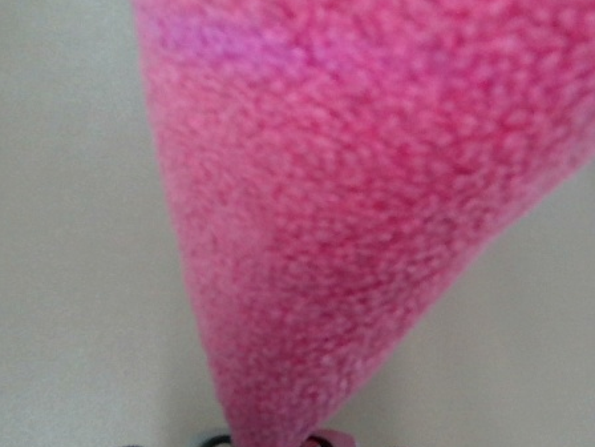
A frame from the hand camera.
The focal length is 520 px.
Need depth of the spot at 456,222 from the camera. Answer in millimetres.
202 mm
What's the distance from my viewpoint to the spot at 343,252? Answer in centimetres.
19.8 cm
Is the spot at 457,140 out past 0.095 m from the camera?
yes
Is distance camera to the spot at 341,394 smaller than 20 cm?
yes
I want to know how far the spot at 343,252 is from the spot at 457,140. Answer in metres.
0.059 m
